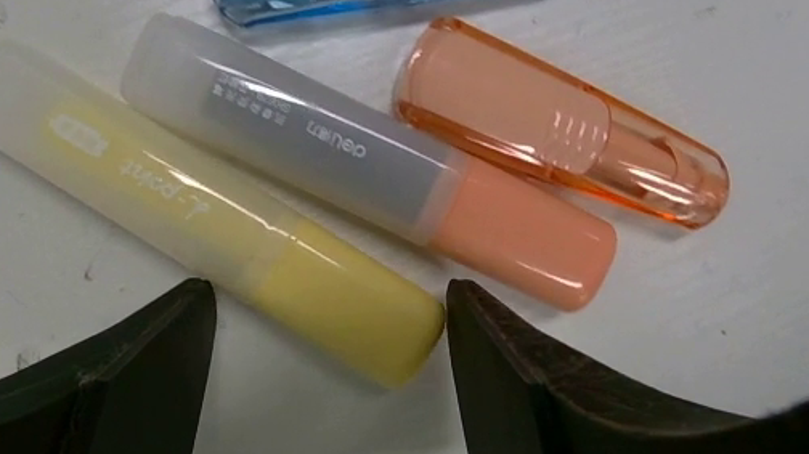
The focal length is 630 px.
[request] how far ahead along the gripper direction is the peach highlighter at (365, 167)
[reply] 1.6 cm
[request] Please estimate how far the yellow highlighter at (204, 214) lies ahead of the gripper tips along its pointing axis.
[reply] 0.8 cm
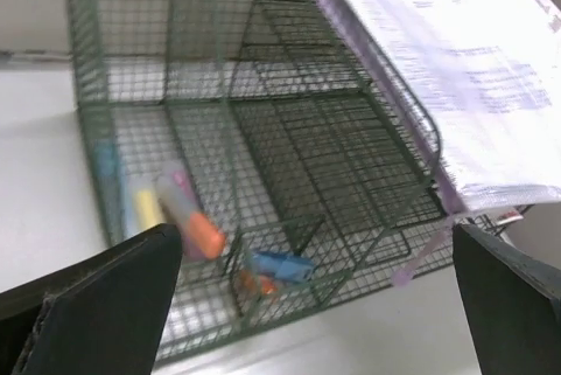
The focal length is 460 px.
[request] how far ahead along the gripper direction is the pouch at (493, 83)
A. 34.7 cm
B. 50.2 cm
C. 16.6 cm
D. 24.0 cm
[reply] D
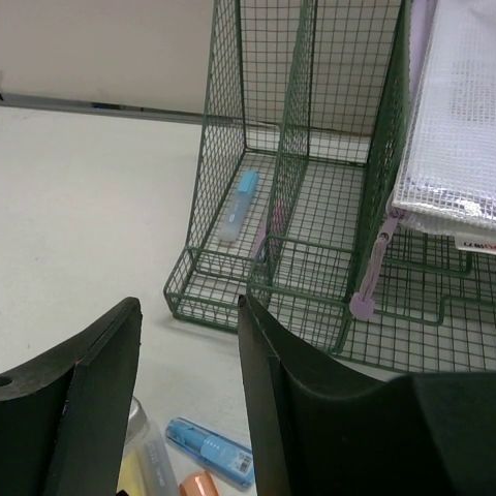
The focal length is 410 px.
[request] how far ahead along the gripper direction is the blue marker at (212, 450)
[reply] 0.8 cm
